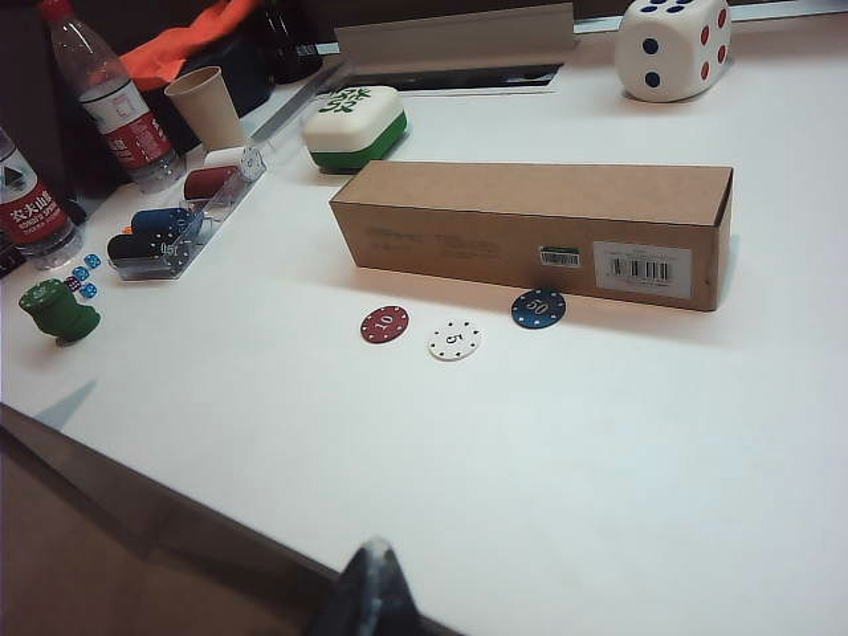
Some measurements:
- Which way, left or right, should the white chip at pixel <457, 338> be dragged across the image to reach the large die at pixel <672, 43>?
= right
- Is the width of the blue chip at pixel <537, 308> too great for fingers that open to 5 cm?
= nope
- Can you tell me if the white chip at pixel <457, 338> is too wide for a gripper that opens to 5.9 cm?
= nope
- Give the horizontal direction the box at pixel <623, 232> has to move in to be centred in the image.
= left
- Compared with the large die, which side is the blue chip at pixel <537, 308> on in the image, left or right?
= left
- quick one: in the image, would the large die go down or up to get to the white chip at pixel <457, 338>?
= down
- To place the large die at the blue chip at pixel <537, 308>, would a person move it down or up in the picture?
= down
